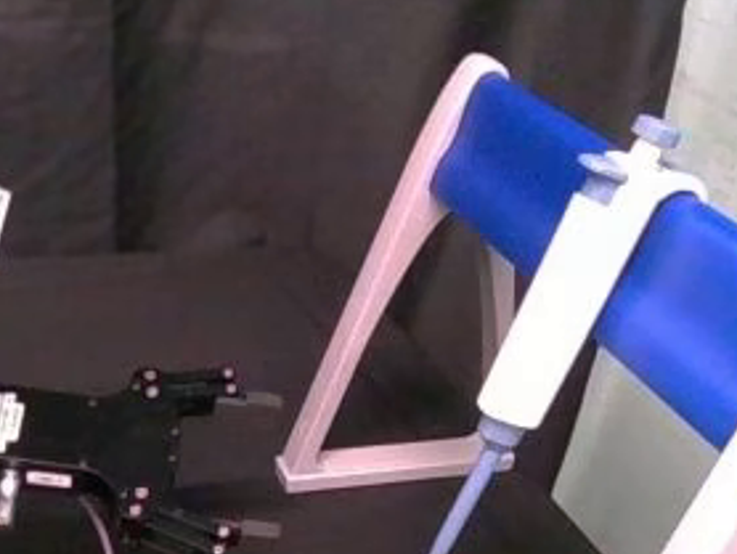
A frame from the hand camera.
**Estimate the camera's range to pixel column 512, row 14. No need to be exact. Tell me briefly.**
Along the camera's viewing axis, pixel column 512, row 14 is 931 millimeters out.

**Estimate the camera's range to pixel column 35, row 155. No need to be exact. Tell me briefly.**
Along the camera's viewing axis, pixel column 35, row 155 is 854 millimeters out.

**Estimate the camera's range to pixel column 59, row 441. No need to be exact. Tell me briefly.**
Along the camera's viewing axis, pixel column 59, row 441 is 476 millimeters out.

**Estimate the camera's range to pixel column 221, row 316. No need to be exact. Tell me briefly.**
Along the camera's viewing axis, pixel column 221, row 316 is 848 millimeters out.

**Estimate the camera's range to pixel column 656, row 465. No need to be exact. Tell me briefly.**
Along the camera's viewing axis, pixel column 656, row 465 is 1020 millimeters out.

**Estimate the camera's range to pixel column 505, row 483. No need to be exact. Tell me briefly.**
Along the camera's viewing axis, pixel column 505, row 483 is 703 millimeters out.

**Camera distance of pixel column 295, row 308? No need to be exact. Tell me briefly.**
The distance from the camera to pixel column 295, row 308 is 882 millimeters.

